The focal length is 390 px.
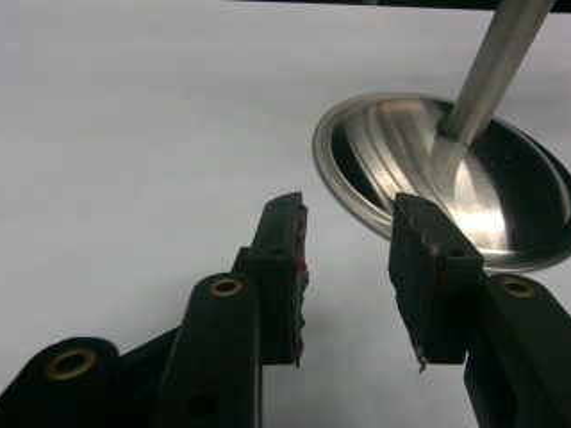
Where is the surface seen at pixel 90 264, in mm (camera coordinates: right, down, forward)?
(-69, 18, 141)

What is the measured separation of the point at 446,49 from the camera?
0.33m

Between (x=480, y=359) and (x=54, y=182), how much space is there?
171 millimetres

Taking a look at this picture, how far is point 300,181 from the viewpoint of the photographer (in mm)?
185

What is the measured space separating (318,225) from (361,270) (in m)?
0.03

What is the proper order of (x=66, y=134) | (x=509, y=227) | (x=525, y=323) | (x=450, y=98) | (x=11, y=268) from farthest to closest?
1. (x=450, y=98)
2. (x=66, y=134)
3. (x=509, y=227)
4. (x=11, y=268)
5. (x=525, y=323)

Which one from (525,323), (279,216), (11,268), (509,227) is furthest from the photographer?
(509,227)

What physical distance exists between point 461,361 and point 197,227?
111mm

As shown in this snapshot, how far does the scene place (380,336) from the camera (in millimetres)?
131

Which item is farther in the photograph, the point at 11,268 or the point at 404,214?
the point at 11,268

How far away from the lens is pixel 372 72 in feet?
0.92

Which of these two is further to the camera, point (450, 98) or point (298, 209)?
point (450, 98)

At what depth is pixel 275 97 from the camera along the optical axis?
0.24m

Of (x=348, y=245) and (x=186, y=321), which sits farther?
(x=348, y=245)

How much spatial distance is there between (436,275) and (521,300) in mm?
15

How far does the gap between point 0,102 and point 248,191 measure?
0.14m

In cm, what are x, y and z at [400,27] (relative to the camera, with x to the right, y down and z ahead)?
(10.9, -17.6, 35.7)

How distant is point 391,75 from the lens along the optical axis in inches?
11.01

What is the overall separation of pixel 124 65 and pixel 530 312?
0.26 meters

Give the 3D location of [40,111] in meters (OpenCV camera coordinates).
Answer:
(-0.123, -0.052, 0.203)

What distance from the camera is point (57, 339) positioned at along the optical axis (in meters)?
0.12

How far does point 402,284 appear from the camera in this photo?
0.09 meters

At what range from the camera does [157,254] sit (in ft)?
0.48
